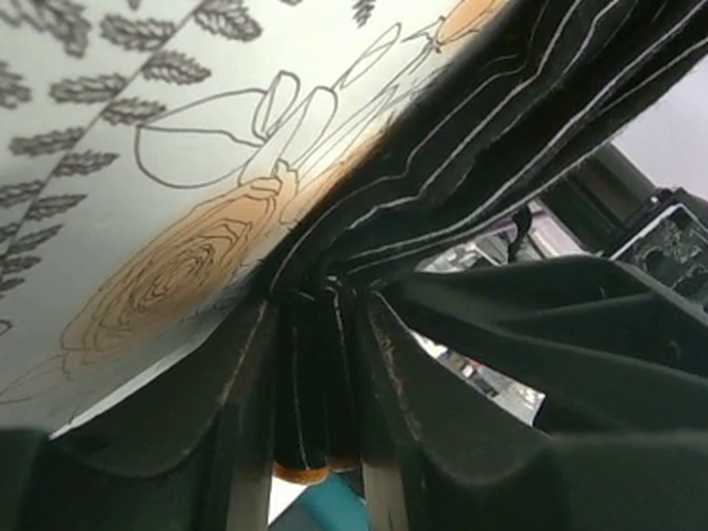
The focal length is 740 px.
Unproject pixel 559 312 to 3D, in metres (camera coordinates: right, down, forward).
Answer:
(0.049, 0.011, 0.180)

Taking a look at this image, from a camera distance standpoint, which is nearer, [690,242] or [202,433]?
[202,433]

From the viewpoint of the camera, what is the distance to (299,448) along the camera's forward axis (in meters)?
0.14

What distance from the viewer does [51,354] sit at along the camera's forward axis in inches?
3.53

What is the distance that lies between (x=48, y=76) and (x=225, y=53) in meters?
0.02

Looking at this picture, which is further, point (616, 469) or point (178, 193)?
point (178, 193)

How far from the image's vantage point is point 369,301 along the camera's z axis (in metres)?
0.13

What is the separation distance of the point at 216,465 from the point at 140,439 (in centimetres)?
1.1

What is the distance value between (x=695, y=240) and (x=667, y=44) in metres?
0.36

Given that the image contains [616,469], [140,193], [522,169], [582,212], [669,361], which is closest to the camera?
[616,469]

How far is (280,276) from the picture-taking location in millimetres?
138

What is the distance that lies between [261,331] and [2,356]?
0.04m

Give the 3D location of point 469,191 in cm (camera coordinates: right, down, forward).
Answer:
(2.0, -1.3, 12.9)

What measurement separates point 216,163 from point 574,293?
0.482 ft

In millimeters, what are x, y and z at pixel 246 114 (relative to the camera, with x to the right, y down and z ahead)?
(-11, -15, 74)

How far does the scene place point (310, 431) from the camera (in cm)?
14.0

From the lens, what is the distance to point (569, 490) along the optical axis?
3.4 centimetres

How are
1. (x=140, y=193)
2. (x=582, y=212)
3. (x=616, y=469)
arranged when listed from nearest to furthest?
(x=616, y=469) → (x=140, y=193) → (x=582, y=212)

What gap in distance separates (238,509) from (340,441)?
0.202ft

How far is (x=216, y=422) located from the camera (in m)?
0.08

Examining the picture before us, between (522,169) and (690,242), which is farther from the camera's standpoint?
(690,242)

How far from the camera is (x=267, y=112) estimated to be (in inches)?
3.04

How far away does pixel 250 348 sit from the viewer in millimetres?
107
